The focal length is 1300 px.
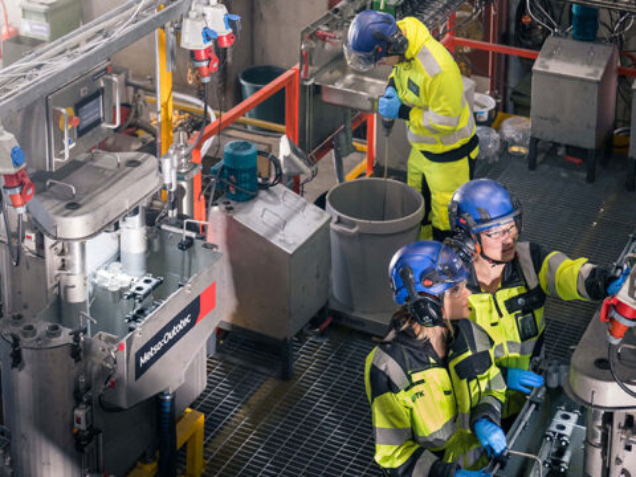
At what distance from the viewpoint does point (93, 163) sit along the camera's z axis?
6105 mm

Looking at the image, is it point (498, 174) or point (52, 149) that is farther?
point (498, 174)

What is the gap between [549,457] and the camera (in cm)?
507

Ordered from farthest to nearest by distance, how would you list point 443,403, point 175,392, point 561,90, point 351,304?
point 561,90, point 351,304, point 175,392, point 443,403

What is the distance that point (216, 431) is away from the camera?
7.30m

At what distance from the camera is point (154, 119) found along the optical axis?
10.5 m

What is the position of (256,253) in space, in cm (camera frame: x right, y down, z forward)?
(-36, 9, 754)

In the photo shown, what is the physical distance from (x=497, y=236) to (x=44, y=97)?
2136 millimetres

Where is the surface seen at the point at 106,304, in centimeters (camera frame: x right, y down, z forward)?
(-101, 31, 622)

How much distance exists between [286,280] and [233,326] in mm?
548

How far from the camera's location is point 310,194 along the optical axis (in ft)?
35.7

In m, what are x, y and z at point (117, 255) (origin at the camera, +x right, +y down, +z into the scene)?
(-1.01, 0.08, 6.50)

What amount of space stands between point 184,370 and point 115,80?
146 cm

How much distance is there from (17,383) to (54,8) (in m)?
5.93

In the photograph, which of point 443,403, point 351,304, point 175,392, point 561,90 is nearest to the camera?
point 443,403

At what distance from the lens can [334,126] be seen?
9.08m

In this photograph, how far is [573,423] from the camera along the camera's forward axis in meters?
5.27

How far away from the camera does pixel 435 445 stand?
553 cm

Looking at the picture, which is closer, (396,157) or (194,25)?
(194,25)

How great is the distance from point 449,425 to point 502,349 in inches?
23.4

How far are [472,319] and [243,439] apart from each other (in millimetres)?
1873

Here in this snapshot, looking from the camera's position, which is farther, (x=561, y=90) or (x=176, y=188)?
(x=561, y=90)

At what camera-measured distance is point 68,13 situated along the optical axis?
11.1m
